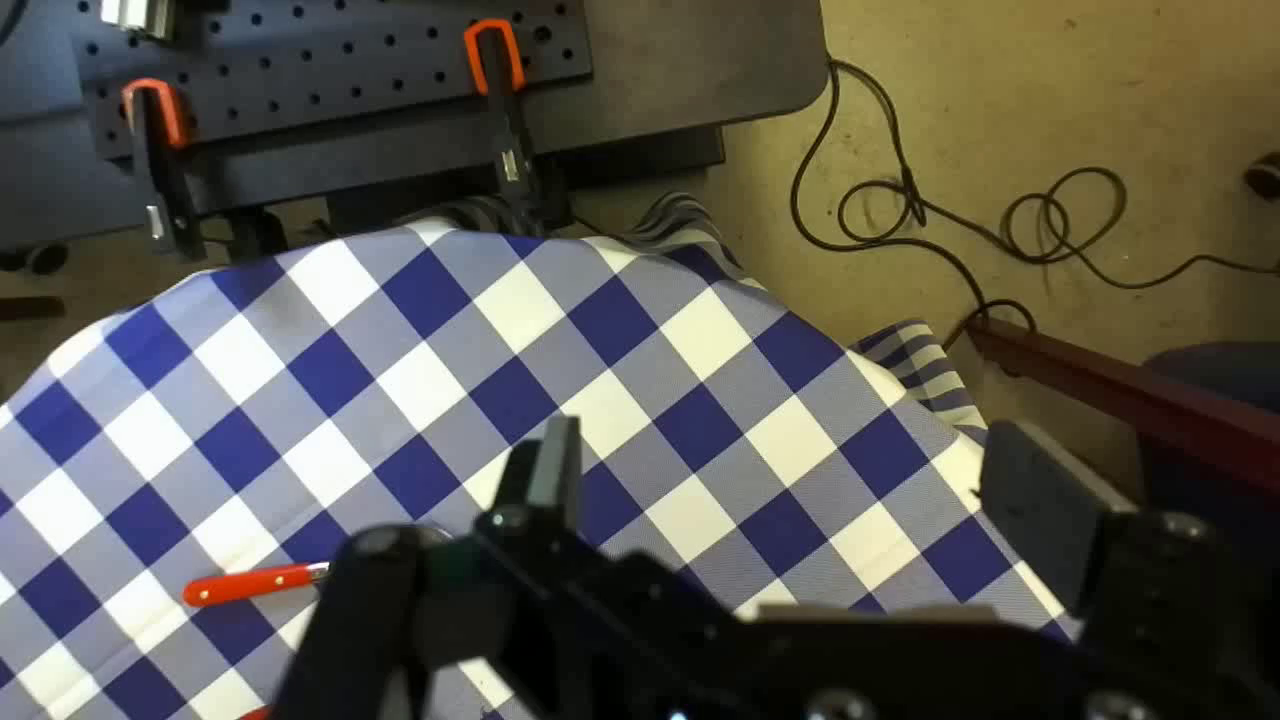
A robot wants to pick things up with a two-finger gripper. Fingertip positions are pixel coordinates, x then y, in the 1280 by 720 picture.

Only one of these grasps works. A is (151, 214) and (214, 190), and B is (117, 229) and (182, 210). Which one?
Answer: A

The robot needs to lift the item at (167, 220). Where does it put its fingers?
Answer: [[122, 161], [224, 163]]

